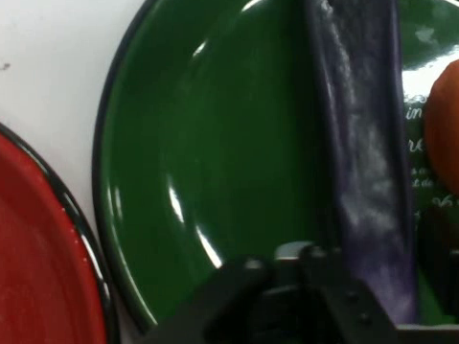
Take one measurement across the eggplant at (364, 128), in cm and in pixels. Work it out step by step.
Physical size ≈ 2.7 cm
Endpoints: (327, 134), (404, 123)
Size in the image = sqrt((404 - 327)^2 + (134 - 123)^2) = 78 px
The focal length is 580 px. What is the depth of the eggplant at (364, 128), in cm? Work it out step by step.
Distance from the camera = focal length * physical size / size in the image = 580 * 2.7 / 78 = 20.1 cm
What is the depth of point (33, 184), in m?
0.215
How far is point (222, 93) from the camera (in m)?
0.243
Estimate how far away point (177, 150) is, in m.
0.235
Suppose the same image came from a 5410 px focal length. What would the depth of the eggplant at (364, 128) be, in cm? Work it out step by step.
Distance from the camera = focal length * physical size / size in the image = 5410 * 2.7 / 78 = 187.3 cm
